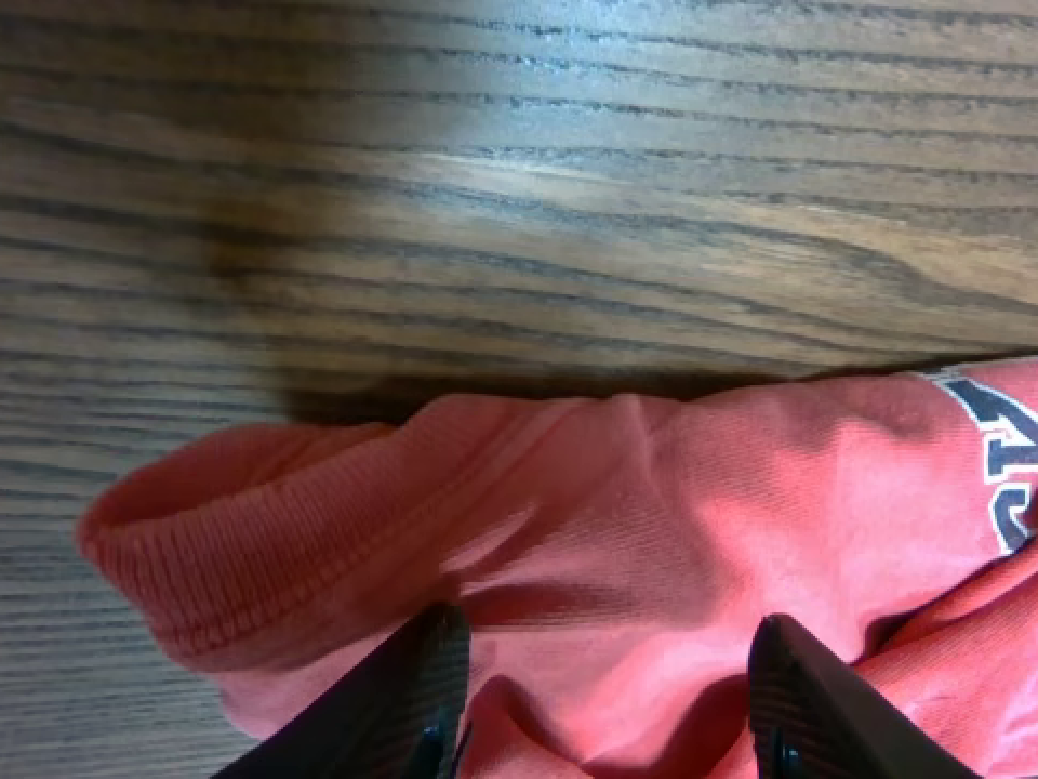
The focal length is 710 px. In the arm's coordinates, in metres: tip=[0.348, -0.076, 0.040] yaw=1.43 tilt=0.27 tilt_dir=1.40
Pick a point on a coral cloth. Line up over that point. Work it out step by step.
Coral cloth: pixel (1017, 520)
Spot straight below the gripper: (584, 574)
Gap right in the image ≈ 0.096 m
Gap up in the image ≈ -0.017 m, ignoring height (the point only appears above the landing spot because of the viewpoint)
Image right, in the arm's axes = (cos(yaw), sin(yaw)) = (cos(1.43), sin(1.43)) = (0.140, 0.990)
Image up, in the arm's axes = (-sin(yaw), cos(yaw)) = (-0.990, 0.140)
Move = gap right × image right + gap up × image up = 0.096 × (0.140, 0.990) + (-0.017) × (-0.990, 0.140) = (0.030, 0.093) m
Target = tip + move = (0.348, -0.076) + (0.030, 0.093) = (0.378, 0.017) m
Length of the move = √(0.030² + 0.093²) = 0.098 m
Lined up before moving (within 0.02 m)? 0.098 ≥ 0.02, so no
